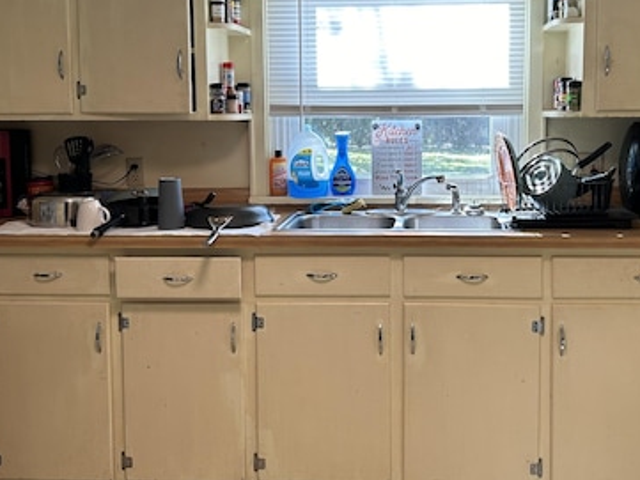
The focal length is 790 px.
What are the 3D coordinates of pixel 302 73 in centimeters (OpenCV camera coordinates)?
(-7, -66, 307)

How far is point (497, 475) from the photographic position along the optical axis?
99.8 inches

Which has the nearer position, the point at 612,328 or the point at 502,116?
the point at 612,328

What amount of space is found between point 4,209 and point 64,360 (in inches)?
27.3

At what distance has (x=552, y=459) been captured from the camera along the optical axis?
2.50 metres

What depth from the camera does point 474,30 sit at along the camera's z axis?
2.97 meters

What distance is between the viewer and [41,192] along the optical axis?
9.82ft

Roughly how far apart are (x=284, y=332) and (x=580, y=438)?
38.9 inches

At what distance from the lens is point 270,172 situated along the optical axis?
309 cm

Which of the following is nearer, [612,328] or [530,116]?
[612,328]

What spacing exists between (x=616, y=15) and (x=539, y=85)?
1.49 ft

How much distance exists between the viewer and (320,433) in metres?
2.58

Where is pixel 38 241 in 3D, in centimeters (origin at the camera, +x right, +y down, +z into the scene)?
(-89, 0, 257)

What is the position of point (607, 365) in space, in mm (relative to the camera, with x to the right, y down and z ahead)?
(896, 391, 2435)

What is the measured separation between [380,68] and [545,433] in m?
1.47

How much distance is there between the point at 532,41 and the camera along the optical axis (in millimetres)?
2899

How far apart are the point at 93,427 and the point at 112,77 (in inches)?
46.2

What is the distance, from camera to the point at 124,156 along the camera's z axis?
123 inches

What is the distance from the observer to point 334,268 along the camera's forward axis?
2.48m

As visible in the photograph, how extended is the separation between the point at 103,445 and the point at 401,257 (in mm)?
1141

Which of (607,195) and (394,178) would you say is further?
(394,178)
